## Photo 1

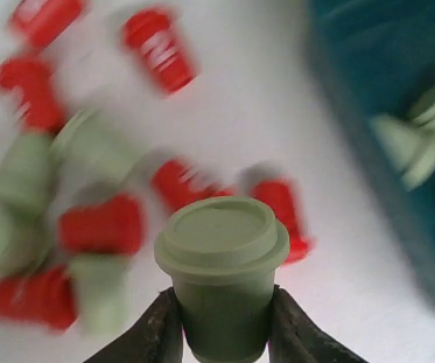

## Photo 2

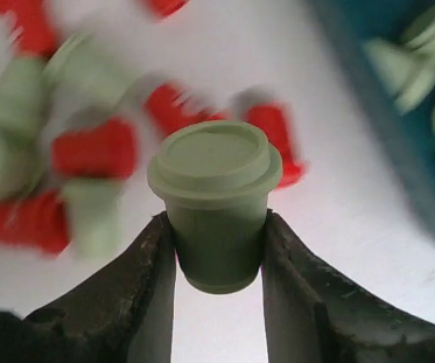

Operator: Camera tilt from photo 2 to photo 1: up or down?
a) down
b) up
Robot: b
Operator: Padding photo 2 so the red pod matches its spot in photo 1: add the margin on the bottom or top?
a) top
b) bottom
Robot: a
